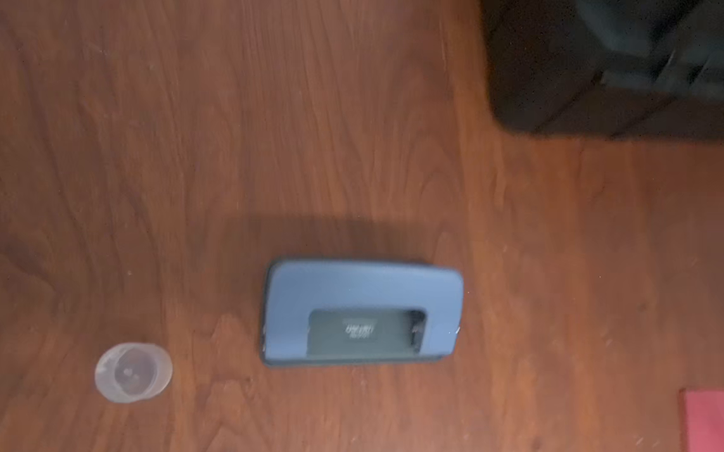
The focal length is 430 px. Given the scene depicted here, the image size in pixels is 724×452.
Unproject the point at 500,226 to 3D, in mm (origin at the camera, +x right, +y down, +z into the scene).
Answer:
(100, 1, 296)

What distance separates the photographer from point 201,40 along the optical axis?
29.6 cm

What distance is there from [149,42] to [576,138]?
29.6 cm

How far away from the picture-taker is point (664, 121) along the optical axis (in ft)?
0.935

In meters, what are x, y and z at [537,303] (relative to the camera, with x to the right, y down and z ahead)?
(0.126, 0.052, 0.285)

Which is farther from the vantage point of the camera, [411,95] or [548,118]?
[411,95]

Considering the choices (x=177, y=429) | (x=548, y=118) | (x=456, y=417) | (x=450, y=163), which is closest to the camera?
(x=177, y=429)

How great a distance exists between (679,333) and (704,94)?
172 mm

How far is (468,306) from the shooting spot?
27.6cm

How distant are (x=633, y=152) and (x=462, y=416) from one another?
248 millimetres

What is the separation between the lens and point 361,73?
30.8cm

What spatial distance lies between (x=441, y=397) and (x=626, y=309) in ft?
0.534

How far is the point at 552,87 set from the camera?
24.1 cm

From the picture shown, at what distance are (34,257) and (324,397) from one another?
15.9 cm

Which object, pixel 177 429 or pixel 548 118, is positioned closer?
pixel 177 429

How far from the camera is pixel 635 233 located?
312 millimetres

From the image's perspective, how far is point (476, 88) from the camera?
0.320 m

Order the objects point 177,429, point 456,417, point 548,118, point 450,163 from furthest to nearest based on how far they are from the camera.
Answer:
point 450,163
point 548,118
point 456,417
point 177,429

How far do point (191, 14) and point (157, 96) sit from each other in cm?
5.6

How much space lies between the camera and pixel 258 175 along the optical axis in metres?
0.279

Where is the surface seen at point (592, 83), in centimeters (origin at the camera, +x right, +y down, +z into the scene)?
(12.7, -7.3, 22.6)

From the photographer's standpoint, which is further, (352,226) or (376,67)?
(376,67)

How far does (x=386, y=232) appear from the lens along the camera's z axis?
0.914 ft
